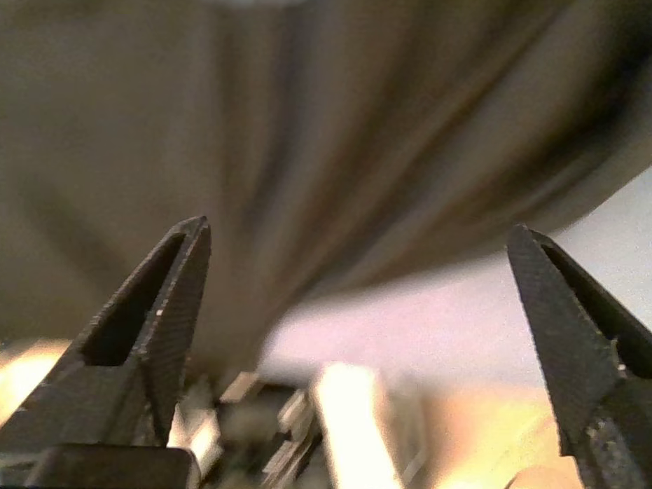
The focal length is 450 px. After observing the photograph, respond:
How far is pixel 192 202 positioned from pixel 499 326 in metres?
0.24

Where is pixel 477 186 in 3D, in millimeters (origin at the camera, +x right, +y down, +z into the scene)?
(94, -37, 282)

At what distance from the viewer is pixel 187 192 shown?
335mm

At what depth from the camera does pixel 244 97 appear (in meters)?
0.31

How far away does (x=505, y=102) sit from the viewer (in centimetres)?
27.2

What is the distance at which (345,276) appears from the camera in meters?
0.33

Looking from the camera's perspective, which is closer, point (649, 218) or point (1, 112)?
point (649, 218)

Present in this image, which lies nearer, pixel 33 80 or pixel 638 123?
pixel 638 123

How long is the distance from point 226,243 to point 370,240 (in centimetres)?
11.2

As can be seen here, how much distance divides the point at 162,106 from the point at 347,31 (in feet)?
0.47

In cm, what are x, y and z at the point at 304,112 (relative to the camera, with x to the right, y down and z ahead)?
(-1.5, -8.9, 30.1)

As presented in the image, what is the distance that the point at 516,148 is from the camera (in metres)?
0.27

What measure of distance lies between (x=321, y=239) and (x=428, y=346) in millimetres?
113

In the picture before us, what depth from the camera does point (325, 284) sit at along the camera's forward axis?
338mm

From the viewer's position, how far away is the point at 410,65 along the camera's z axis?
0.28 metres

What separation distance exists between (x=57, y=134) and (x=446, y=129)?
30.1 centimetres

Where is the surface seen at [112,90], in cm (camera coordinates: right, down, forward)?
(-16.0, -11.6, 33.3)

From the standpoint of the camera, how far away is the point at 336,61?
0.28m

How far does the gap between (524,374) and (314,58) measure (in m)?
0.26

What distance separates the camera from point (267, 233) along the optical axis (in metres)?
0.34
